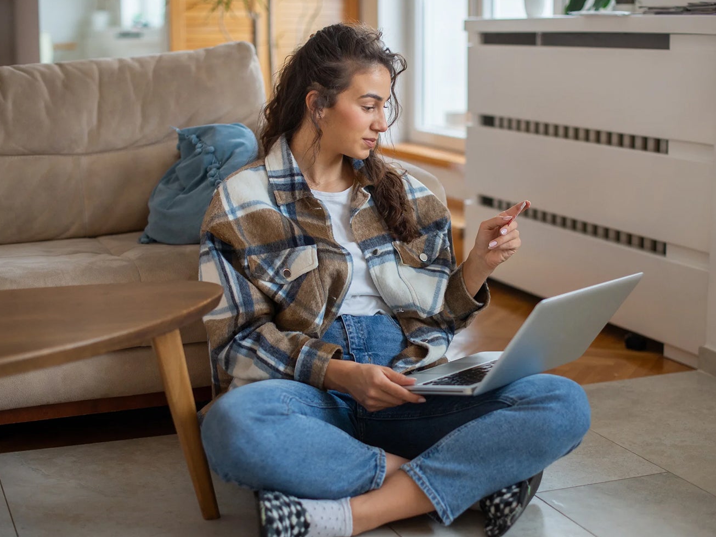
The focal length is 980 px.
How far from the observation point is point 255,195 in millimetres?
1758

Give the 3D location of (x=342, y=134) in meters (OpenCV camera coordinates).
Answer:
(-0.03, -0.24, 1.75)

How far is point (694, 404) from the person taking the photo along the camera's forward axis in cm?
232

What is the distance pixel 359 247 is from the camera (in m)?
1.80

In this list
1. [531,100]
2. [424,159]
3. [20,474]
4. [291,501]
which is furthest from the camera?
[424,159]

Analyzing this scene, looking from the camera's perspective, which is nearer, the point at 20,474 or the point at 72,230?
the point at 20,474

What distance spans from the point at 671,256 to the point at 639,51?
58 cm

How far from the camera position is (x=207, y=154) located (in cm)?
235

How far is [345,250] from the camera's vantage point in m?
1.77

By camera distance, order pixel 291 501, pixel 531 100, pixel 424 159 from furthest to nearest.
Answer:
pixel 424 159, pixel 531 100, pixel 291 501

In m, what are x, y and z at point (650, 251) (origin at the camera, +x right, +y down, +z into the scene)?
(0.84, -0.05, 2.79)

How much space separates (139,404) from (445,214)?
2.65 ft

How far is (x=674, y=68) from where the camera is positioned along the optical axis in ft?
8.50

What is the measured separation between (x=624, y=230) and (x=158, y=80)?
1.39 metres

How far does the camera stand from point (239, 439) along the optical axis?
1.53m

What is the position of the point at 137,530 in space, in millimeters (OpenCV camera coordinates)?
(-380, 451, 1699)

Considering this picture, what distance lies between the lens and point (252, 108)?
2609 millimetres

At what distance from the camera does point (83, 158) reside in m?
2.50

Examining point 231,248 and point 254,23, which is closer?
point 231,248

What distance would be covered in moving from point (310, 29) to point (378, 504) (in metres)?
4.32

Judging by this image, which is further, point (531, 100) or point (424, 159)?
point (424, 159)

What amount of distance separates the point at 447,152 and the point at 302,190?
11.4ft

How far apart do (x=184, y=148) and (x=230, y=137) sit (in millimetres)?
138
